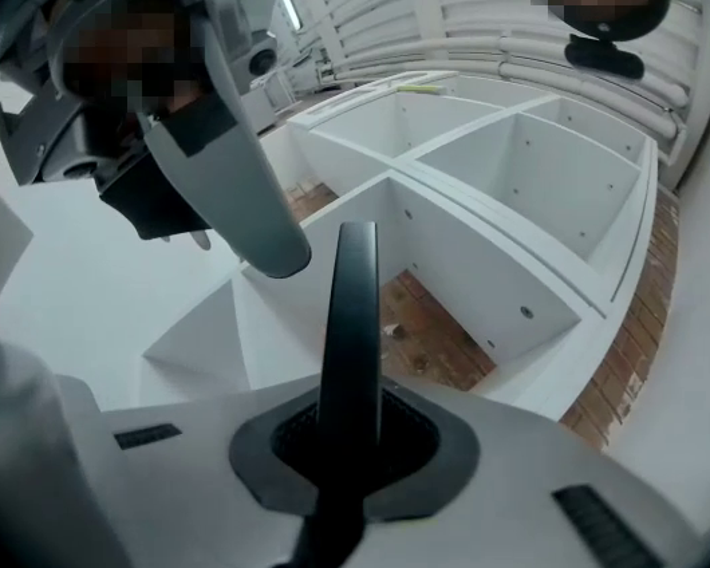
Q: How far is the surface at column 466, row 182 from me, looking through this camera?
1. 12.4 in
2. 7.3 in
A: 1
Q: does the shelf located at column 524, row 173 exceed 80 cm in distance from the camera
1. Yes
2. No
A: 2
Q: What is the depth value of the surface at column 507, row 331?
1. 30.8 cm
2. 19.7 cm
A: 2
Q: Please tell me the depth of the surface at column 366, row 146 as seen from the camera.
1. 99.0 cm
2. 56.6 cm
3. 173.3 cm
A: 2
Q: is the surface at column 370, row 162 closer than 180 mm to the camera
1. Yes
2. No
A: 2
